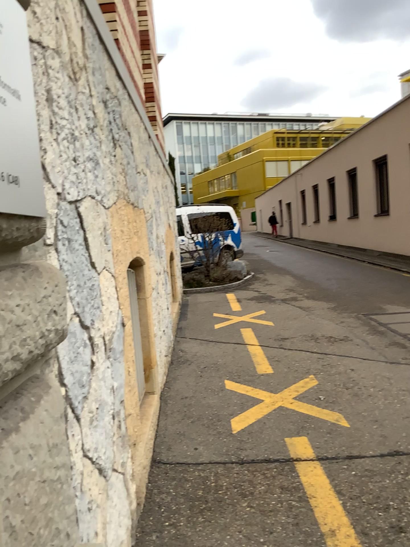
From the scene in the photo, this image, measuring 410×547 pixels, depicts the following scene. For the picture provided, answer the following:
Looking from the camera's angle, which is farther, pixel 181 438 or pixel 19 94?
pixel 181 438

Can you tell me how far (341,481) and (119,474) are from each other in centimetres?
132

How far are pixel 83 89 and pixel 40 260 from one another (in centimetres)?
106

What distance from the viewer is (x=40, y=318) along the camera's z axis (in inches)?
34.2

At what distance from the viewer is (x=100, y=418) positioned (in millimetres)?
1860

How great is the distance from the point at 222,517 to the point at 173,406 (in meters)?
1.40

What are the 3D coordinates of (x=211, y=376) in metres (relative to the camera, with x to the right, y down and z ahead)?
(0.07, 1.00, 4.18)

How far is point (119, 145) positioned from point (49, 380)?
1941mm

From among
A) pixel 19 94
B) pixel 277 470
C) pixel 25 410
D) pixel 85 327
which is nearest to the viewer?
pixel 19 94

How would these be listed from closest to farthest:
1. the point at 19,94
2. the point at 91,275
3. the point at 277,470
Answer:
1. the point at 19,94
2. the point at 91,275
3. the point at 277,470

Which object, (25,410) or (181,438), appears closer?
(25,410)

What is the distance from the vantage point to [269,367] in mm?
4301

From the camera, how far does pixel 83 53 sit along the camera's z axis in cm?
180

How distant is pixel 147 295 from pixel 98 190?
1518mm

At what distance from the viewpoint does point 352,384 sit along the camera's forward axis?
375cm

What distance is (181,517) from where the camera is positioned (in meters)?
2.17

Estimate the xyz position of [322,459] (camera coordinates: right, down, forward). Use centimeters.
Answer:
(70, 113, 267)

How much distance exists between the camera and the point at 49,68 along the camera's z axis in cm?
131

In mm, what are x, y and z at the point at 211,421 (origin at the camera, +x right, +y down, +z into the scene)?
(52, 1092, 3236)

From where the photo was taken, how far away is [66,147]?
144 centimetres

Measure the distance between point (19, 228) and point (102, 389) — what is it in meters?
1.16

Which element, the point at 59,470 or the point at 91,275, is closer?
the point at 59,470

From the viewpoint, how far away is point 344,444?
2822mm
